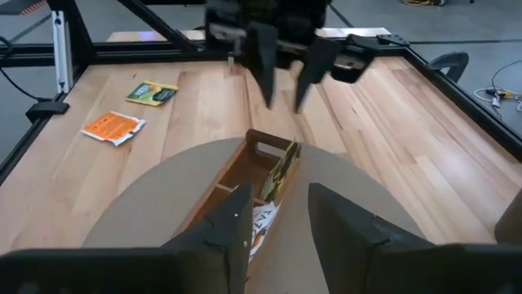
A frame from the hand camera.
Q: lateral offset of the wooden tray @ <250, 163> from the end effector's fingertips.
left by 0.8 in
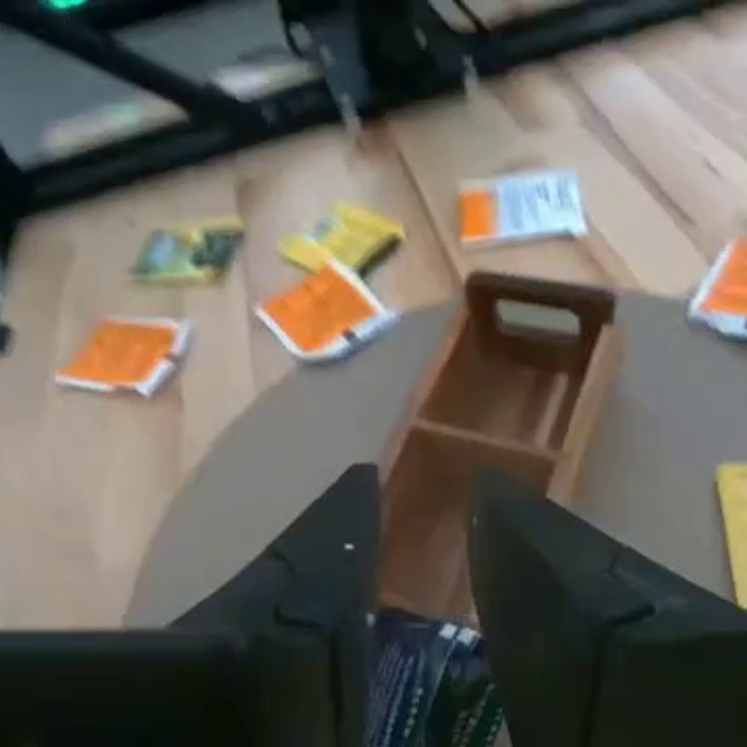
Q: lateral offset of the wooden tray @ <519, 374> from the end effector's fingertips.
right by 2.7 in
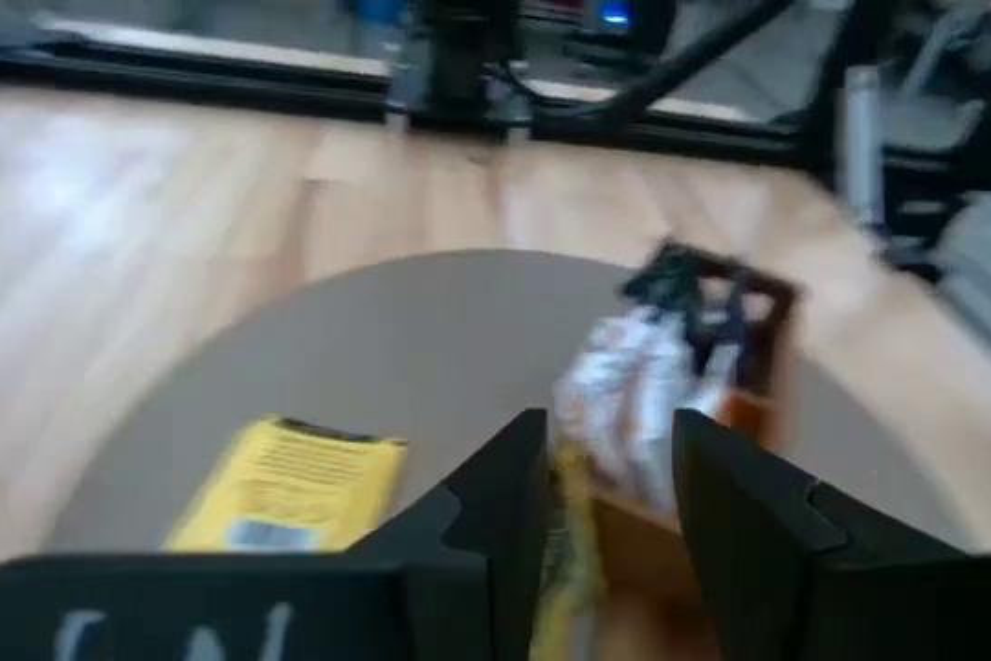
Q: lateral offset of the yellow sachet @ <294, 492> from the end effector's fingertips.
left by 4.4 in
